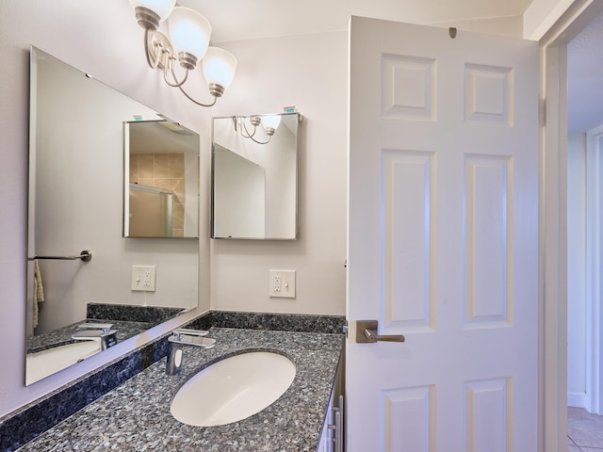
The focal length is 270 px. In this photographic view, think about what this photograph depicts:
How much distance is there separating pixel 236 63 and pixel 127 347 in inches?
47.2

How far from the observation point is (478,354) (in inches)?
39.6

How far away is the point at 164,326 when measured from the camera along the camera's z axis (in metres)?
1.09

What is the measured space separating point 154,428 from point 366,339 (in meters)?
0.66

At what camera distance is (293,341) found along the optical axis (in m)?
1.21

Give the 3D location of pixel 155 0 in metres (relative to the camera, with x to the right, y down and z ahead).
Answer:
(-0.44, -0.68, 0.82)

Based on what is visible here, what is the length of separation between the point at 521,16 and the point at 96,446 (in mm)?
2075

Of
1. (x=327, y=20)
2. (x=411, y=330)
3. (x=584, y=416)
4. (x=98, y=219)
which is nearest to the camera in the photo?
(x=98, y=219)

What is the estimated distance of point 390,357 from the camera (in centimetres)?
97

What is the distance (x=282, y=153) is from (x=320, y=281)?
65 cm

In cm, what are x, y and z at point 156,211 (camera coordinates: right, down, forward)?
(-58, -6, 109)

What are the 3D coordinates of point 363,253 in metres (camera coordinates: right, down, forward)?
(0.22, 0.10, 0.97)

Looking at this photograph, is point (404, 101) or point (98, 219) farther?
point (404, 101)

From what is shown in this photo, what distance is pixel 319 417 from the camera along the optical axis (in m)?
0.70

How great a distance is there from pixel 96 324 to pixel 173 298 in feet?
1.07

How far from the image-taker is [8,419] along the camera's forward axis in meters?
0.57

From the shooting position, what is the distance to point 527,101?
3.39ft

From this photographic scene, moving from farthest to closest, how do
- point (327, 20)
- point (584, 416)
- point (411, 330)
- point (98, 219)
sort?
1. point (584, 416)
2. point (327, 20)
3. point (411, 330)
4. point (98, 219)

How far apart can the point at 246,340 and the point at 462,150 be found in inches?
46.0

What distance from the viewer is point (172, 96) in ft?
3.76

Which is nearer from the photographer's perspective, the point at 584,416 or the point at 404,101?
the point at 404,101

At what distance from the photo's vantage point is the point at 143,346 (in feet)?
3.16

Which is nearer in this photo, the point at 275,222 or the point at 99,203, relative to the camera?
the point at 99,203
